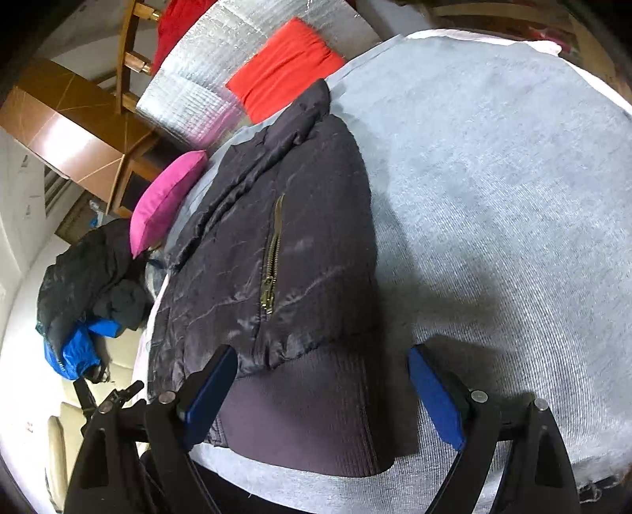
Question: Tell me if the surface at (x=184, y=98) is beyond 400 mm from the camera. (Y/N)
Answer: Y

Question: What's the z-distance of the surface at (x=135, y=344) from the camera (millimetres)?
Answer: 648 mm or so.

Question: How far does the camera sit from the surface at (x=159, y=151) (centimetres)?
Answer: That's 87.1 cm.

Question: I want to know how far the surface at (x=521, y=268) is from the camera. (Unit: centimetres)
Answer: 8.7 cm, roughly.

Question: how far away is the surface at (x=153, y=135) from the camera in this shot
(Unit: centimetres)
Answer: 83.4 cm or so.

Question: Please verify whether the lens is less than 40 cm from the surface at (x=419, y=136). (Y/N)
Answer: Y

